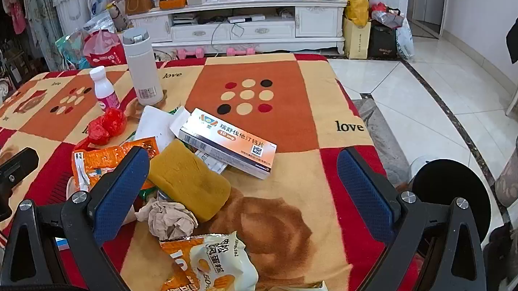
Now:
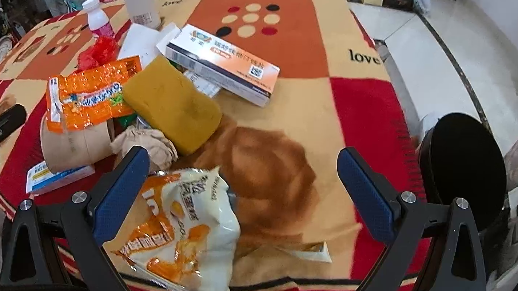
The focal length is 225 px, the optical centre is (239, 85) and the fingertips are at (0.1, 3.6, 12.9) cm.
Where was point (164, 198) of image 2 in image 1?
[193, 257]
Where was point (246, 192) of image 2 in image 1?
[255, 249]
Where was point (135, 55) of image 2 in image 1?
[151, 136]
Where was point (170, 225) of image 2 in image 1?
[196, 278]
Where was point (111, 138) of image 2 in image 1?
[135, 208]
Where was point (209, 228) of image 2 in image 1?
[234, 277]
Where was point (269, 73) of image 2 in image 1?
[268, 151]
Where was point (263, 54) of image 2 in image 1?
[261, 131]
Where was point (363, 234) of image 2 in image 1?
[354, 271]
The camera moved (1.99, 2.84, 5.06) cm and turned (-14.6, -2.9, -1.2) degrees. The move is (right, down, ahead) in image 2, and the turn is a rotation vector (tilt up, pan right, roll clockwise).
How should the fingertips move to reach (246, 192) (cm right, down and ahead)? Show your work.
In image 1: (255, 249)
Lens distortion: too large to triangulate
Estimated depth: about 19.4 cm
Right of the camera: about 0.6 cm
Down from the camera: about 10.0 cm
Offset = (right, down, depth) - fingertips = (0.6, 10.0, 19.4) - (0.1, 3.6, 12.9) = (0.5, 6.4, 6.5) cm
If I closed now, would that point be between the fingertips? no
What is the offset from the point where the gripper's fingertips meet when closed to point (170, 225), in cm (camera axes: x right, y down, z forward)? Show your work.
In image 1: (196, 278)
Lens distortion: noticeable, but triangulation still works here
Corrected for the turn = (196, 278) rotated by (14.6, 2.9, 1.2) degrees = (211, 193)
Shift in x = 211 - 170 = 41 px
Pixels from centre = 211 - 239 = -28 px
Depth = (focal length * move right - pixels from centre * move ahead) / shift = (225 * 1.99 - (-28) * 5.06) / 41 = (447.75 - (-141.68)) / 41 = 589.43 / 41 = 14.4 cm
Right of the camera: about -5.3 cm
Down from the camera: about 10.8 cm
Offset = (right, down, depth) - fingertips = (-5.3, 10.8, 14.4) - (0.1, 3.6, 12.9) = (-5.4, 7.2, 1.5) cm
If I closed now, would that point be between the fingertips? no
